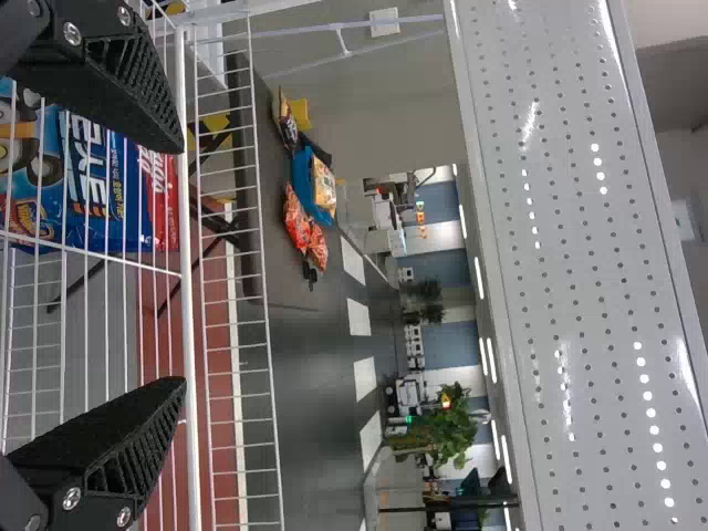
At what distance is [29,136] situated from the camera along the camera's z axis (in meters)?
0.432

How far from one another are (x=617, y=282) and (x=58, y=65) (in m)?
0.459

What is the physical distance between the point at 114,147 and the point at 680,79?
208.8cm

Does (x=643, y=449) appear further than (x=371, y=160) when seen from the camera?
No

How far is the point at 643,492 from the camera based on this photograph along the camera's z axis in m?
0.382

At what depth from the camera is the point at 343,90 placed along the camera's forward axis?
179.9cm

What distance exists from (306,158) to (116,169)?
118.7cm

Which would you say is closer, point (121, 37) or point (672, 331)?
point (121, 37)

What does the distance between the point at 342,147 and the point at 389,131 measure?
247mm

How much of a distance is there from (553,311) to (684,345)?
12.0 cm

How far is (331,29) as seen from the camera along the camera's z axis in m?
1.555

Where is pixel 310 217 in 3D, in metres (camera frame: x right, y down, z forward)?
(-0.181, -0.171, 1.633)

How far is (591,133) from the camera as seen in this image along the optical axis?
1.485 feet

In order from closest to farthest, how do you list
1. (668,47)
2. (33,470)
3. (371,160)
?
(33,470) → (668,47) → (371,160)

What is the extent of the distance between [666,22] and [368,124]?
44.81 inches

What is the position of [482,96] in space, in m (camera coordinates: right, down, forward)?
(0.137, -0.185, 0.481)

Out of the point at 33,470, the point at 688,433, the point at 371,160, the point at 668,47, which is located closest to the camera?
the point at 33,470

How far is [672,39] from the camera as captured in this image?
1.494 meters

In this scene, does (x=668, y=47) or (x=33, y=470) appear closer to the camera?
(x=33, y=470)

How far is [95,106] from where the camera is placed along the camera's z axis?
0.408 feet

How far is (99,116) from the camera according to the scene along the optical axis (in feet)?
0.427

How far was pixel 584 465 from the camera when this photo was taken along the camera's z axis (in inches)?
15.50

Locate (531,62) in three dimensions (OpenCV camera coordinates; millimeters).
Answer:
(190, -222, 477)
